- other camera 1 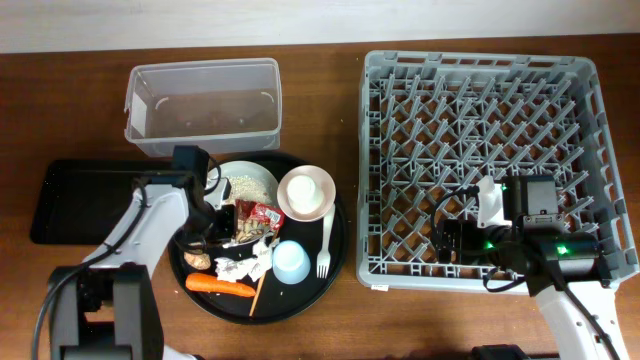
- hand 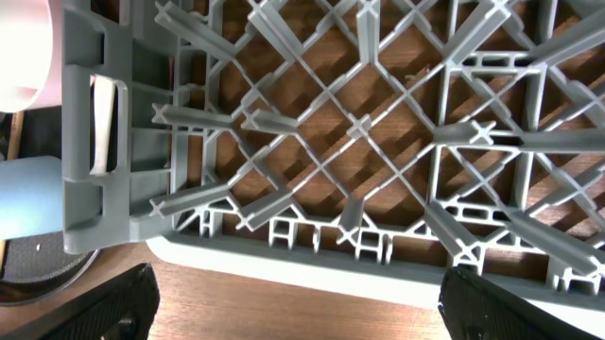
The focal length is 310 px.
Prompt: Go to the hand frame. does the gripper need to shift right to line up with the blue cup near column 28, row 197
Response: no

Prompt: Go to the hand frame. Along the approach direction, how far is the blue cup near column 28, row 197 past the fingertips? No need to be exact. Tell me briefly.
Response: Around 15 cm to go.

